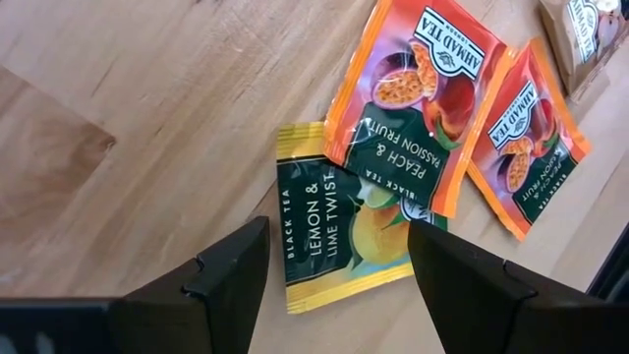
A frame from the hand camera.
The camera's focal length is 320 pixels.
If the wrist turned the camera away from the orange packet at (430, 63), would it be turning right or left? left
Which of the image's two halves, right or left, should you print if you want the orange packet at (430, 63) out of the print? left
